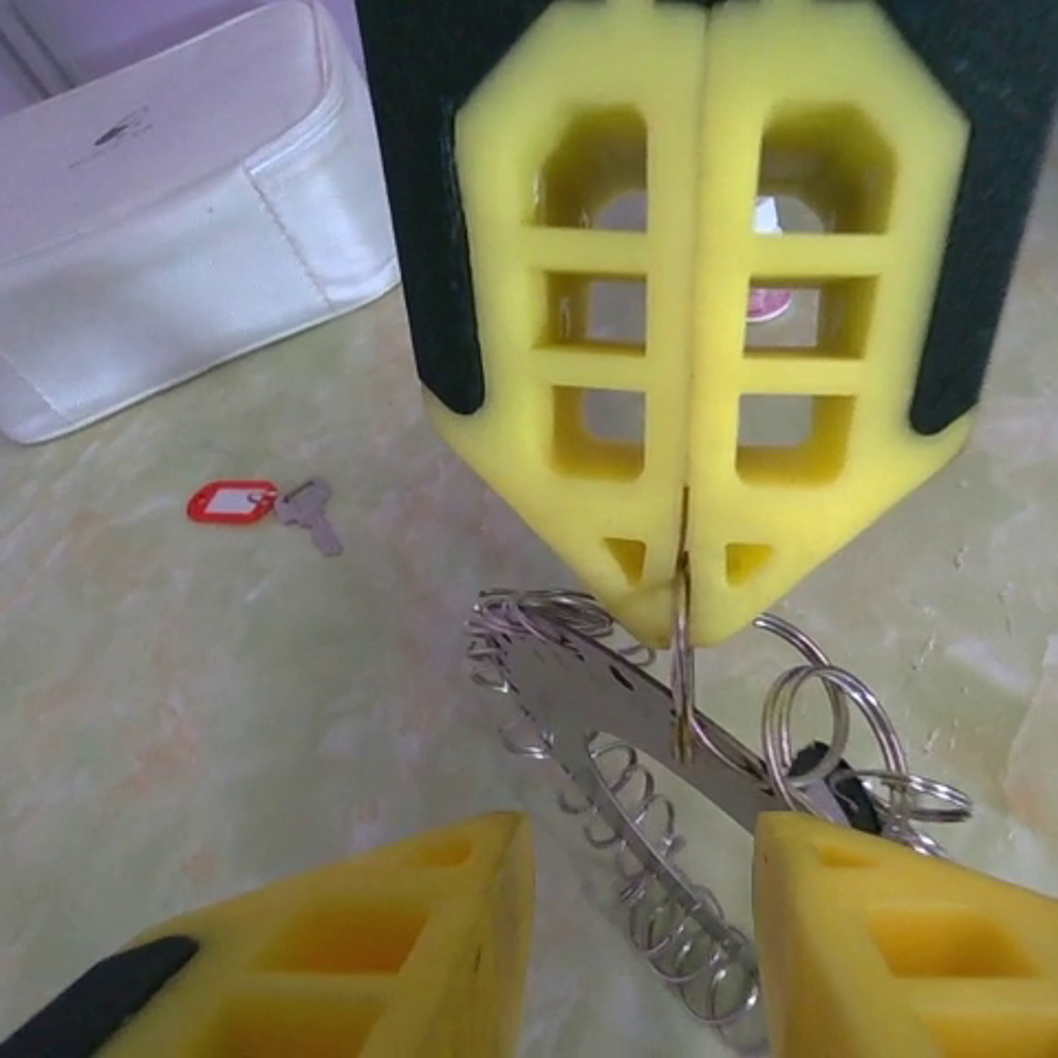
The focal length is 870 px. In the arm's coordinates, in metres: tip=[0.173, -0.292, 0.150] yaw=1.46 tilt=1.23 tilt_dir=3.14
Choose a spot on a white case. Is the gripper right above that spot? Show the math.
White case: at (181, 210)
Spot straight below the gripper: (815, 1041)
Error right in the image ≈ -0.241 m
Error up in the image ≈ 0.329 m
Image right, in the arm's axes = (cos(yaw), sin(yaw)) = (cos(1.46), sin(1.46)) = (0.111, 0.994)
Image up, in the arm's axes = (-sin(yaw), cos(yaw)) = (-0.994, 0.111)
Move = error right × image right + error up × image up = -0.241 × (0.111, 0.994) + 0.329 × (-0.994, 0.111) = (-0.354, -0.203) m
Target = tip + move = (0.173, -0.292) + (-0.354, -0.203) = (-0.181, -0.495) m
Distance to move = √((-0.354)² + (-0.203)²) = 0.408 m
Lined up (within 0.02 m)? 0.408 ≥ 0.02, so no
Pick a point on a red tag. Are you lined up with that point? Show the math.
Red tag: at (225, 501)
Spot straight below the gripper: (815, 1041)
Error right in the image ≈ -0.233 m
Error up in the image ≈ 0.216 m
Image right, in the arm's axes = (cos(yaw), sin(yaw)) = (cos(1.46), sin(1.46)) = (0.111, 0.994)
Image up, in the arm's axes = (-sin(yaw), cos(yaw)) = (-0.994, 0.111)
Move = error right × image right + error up × image up = -0.233 × (0.111, 0.994) + 0.216 × (-0.994, 0.111) = (-0.241, -0.208) m
Target = tip + move = (0.173, -0.292) + (-0.241, -0.208) = (-0.068, -0.500) m
Distance to move = √((-0.241)² + (-0.208)²) = 0.318 m
Lined up (within 0.02 m)? 0.318 ≥ 0.02, so no
